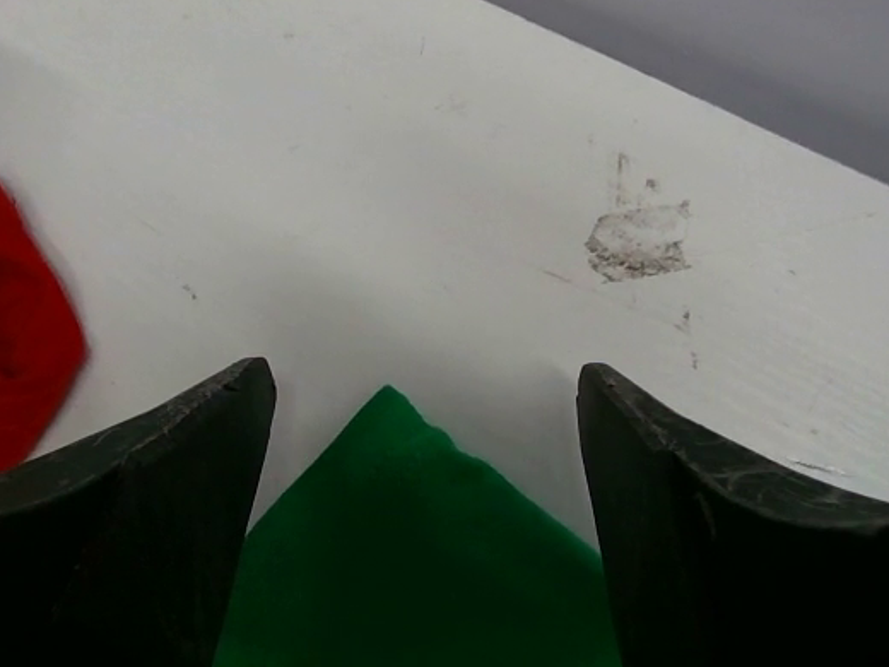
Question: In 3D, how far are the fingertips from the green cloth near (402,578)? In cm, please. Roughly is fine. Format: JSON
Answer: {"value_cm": 5}

